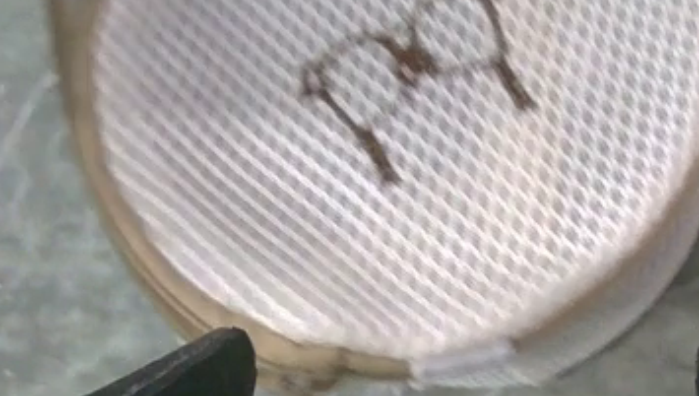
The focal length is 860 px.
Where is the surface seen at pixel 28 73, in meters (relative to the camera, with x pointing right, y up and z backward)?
(-0.157, 0.061, -0.468)

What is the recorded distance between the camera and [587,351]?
0.908ft

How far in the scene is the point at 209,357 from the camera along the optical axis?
0.134 meters

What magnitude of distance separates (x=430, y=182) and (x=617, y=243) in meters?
0.047

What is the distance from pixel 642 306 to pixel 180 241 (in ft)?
0.496

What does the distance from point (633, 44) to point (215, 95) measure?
0.103m

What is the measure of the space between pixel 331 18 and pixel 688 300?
0.473 feet

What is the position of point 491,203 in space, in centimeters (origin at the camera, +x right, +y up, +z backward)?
(3.4, -0.1, -20.2)

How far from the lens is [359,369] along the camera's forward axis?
192 mm

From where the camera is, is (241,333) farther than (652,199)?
No

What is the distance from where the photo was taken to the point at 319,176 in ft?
0.696

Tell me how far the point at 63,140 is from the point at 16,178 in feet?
0.110

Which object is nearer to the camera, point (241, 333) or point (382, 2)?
point (241, 333)

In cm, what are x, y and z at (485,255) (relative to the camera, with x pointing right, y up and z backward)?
(3.2, -1.3, -19.8)

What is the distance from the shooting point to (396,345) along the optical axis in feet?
0.632

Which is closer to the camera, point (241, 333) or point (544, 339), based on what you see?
point (241, 333)

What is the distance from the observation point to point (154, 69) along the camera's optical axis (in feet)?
0.731

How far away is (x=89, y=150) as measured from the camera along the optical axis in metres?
0.217

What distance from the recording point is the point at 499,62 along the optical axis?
209 mm

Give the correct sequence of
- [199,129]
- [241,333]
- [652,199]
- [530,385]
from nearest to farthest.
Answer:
[241,333], [652,199], [199,129], [530,385]

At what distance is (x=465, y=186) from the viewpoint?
205 mm

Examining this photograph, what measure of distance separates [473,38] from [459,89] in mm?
13

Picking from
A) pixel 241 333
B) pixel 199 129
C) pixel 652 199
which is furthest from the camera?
pixel 199 129
